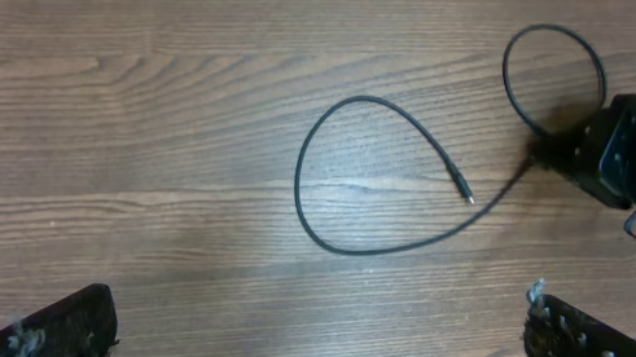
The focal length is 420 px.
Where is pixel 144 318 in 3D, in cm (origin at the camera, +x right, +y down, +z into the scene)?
(-14.5, 11.7, 35.8)

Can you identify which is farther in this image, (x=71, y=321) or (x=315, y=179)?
(x=315, y=179)

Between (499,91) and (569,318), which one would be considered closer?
(569,318)

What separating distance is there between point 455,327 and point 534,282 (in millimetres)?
88

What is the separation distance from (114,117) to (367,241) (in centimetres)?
25.1

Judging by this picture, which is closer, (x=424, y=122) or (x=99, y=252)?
(x=99, y=252)

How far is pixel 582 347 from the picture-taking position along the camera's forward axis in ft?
0.250

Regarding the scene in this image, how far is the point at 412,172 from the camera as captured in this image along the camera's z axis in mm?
395

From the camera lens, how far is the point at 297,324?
369 millimetres

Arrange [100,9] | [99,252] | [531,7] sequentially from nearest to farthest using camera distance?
1. [99,252]
2. [100,9]
3. [531,7]

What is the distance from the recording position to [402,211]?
0.390 m

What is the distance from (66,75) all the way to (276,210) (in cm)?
22.2

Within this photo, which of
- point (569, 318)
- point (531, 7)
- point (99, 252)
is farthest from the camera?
point (531, 7)

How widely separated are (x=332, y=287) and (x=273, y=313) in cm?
5.5

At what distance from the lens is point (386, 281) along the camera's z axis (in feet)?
1.250

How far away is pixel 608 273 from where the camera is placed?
0.403 metres

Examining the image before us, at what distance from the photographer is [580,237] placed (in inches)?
15.92

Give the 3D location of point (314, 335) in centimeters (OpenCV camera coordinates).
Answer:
(-0.3, 13.6, 37.0)

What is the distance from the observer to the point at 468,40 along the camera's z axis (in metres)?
0.417

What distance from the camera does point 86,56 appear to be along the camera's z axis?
1.240 ft

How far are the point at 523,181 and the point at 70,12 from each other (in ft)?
1.493

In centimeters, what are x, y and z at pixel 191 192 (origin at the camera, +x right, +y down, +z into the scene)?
(-11.1, 1.2, 37.3)

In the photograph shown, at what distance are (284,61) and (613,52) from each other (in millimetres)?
349
